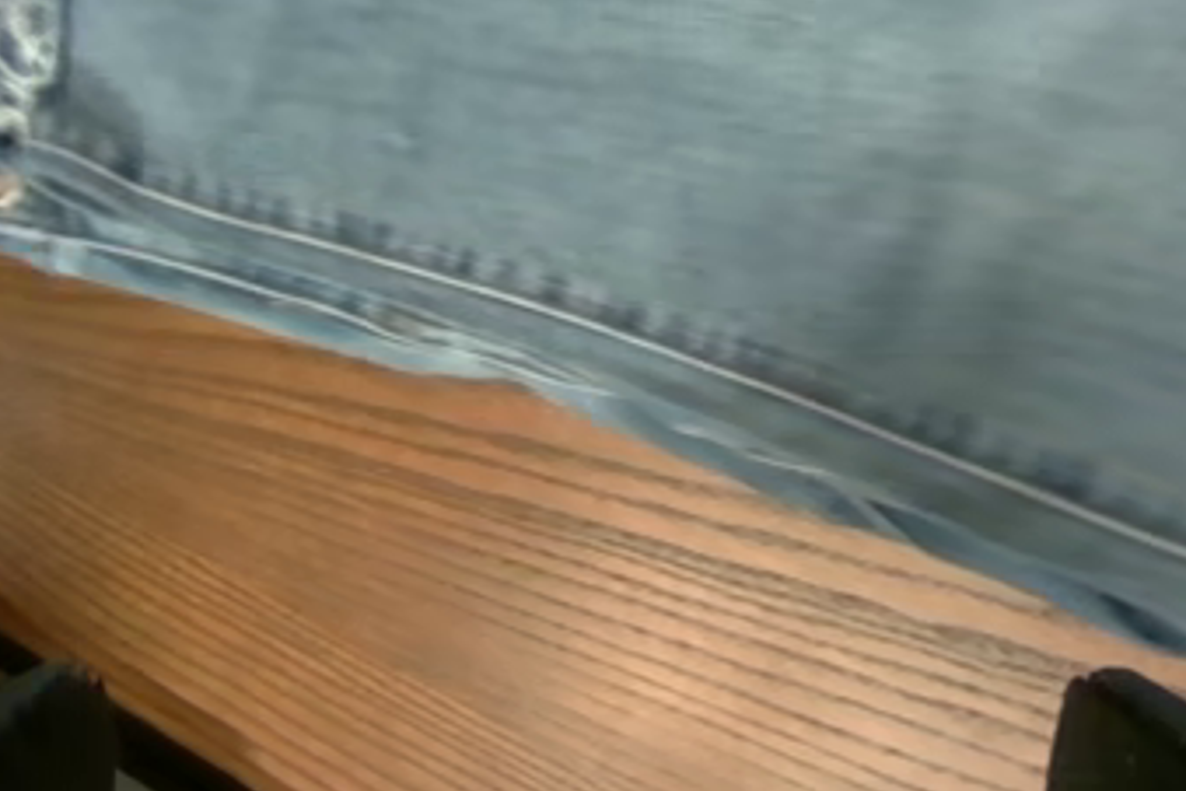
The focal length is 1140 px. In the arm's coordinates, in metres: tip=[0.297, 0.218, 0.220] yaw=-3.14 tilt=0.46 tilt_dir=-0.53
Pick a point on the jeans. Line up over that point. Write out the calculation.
Jeans: at (914, 82)
Going straight down, the gripper lands at: (927, 288)
Offset right in the image ~ -0.007 m
Offset up in the image ~ 0.053 m
Image right, in the arm's axes = (cos(yaw), sin(yaw)) = (cos(-3.14), sin(-3.14)) = (-1.000, -0.002)
Image up, in the arm's axes = (-sin(yaw), cos(yaw)) = (0.002, -1.000)
Move = offset right * image right + offset up * image up = -0.007 * (-1.000, -0.002) + 0.053 * (0.002, -1.000) = (0.007, -0.053) m
New position = tip + move = (0.297, 0.218) + (0.007, -0.053) = (0.304, 0.165) m
Distance to move = sqrt(0.007**2 + (-0.053)**2) = 0.053 m
Lined up to begin with (within 0.02 m)? 0.053 >= 0.02, so no
